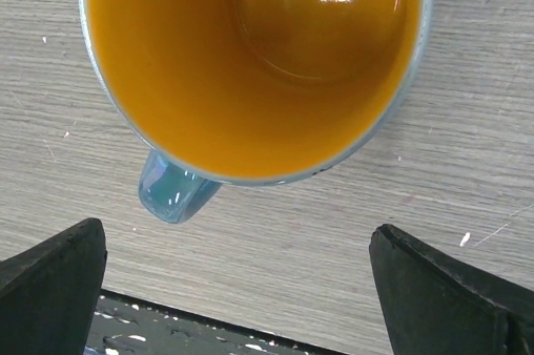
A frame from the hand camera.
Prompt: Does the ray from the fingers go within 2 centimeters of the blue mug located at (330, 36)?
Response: No

